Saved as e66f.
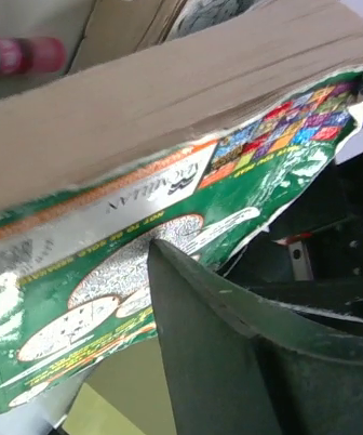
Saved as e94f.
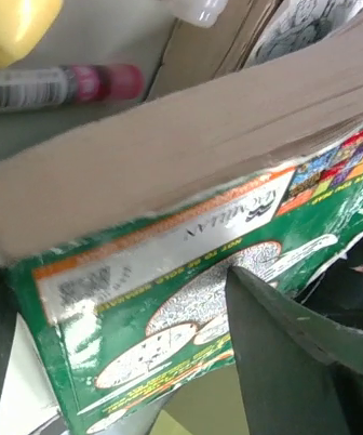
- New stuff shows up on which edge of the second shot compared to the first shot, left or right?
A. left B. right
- A
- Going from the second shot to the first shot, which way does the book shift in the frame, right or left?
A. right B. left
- B
